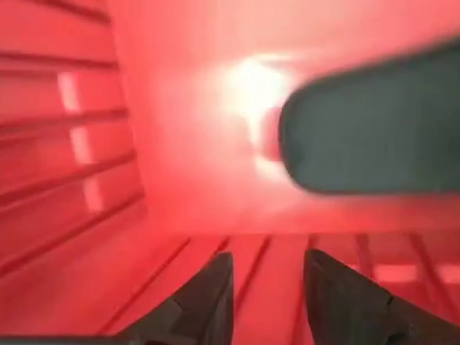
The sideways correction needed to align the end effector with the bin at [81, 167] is 10.1 cm to the left.
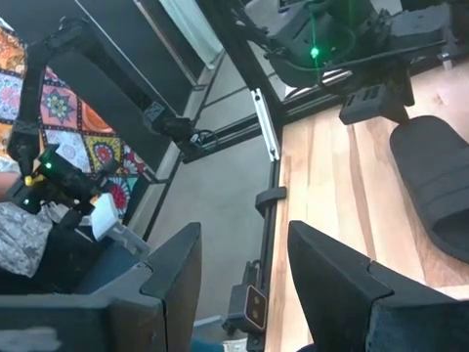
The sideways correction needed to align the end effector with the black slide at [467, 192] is 24.7 cm to the right.
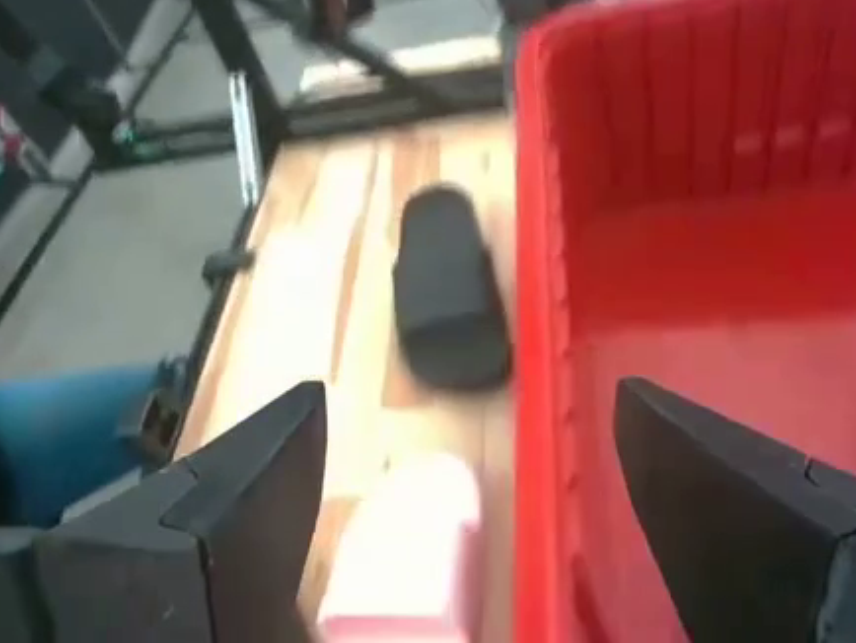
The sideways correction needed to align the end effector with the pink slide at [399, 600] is 1.9 cm to the left.
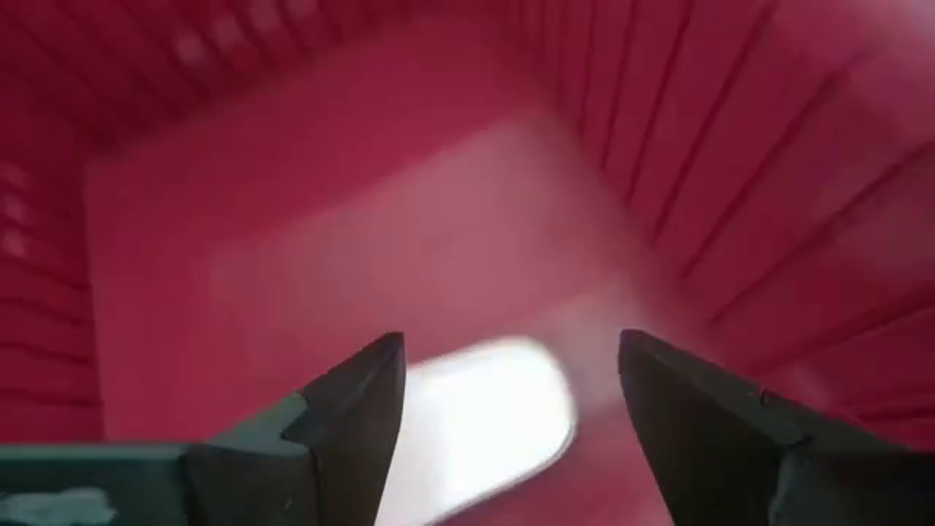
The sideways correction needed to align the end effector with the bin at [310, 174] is 14.4 cm to the left.
